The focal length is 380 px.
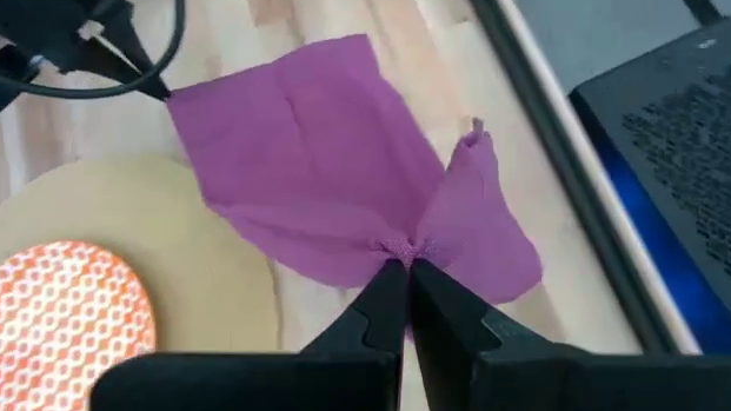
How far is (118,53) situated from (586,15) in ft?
4.44

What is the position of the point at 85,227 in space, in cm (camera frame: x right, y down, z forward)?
(-28.9, 2.3, 39.0)

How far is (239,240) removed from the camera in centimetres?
37.0

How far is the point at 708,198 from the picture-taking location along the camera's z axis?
1.576ft

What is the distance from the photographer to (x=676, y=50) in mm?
526

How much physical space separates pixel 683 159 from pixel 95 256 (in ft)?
2.29

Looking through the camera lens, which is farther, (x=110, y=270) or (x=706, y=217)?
(x=706, y=217)

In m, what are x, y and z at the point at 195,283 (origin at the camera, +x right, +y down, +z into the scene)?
(-0.163, 0.075, 0.366)

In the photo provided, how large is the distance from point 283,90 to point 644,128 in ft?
1.55

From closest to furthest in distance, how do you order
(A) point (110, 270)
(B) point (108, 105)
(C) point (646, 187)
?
(A) point (110, 270), (B) point (108, 105), (C) point (646, 187)

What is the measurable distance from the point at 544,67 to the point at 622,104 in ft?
0.74

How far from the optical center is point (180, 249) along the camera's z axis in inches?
14.75

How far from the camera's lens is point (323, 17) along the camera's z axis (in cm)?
42.2

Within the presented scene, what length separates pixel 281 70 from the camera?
400 mm

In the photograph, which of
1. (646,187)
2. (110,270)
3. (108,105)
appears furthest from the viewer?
(646,187)

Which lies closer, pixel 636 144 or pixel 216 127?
pixel 216 127

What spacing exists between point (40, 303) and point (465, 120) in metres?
0.46

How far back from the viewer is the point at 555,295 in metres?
0.34

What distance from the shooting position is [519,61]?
0.37 meters

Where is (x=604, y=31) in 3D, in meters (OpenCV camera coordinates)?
(0.753, -0.549, 1.188)

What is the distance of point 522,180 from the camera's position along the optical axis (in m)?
0.36

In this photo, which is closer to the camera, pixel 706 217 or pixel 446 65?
pixel 446 65

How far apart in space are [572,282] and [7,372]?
20.88 inches
